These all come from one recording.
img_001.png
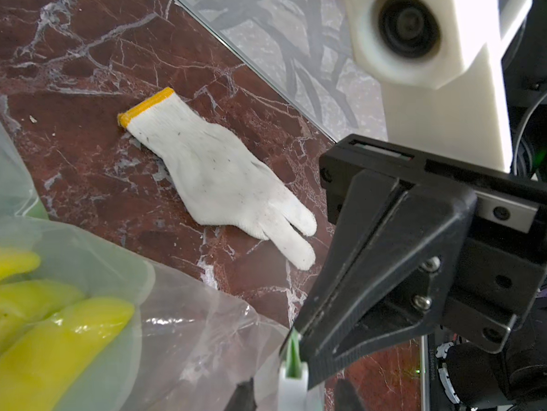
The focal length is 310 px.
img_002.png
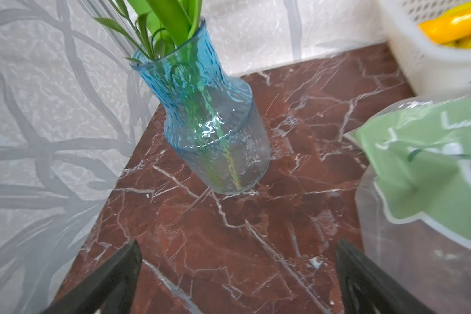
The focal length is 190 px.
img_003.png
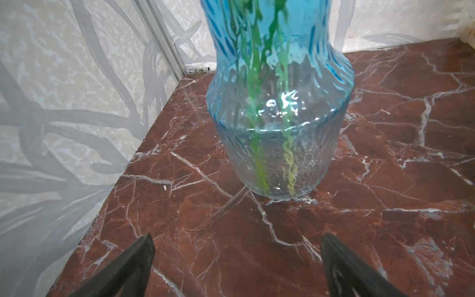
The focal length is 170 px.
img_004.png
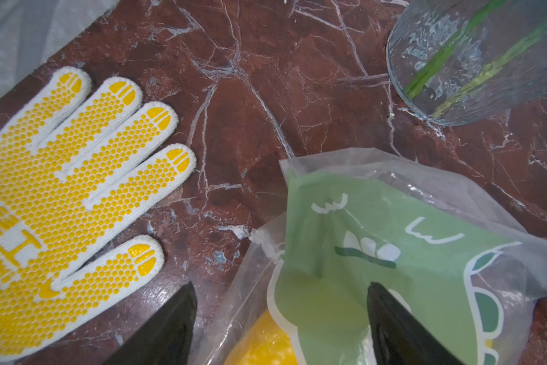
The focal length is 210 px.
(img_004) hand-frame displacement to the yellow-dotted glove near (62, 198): left: 156 millimeters, up: 5 millimeters, forward: 65 millimeters
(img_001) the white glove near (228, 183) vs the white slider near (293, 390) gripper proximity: the white slider
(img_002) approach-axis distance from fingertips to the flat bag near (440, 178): 67 millimeters
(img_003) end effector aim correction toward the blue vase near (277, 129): right: 27 millimeters, up: 48 millimeters
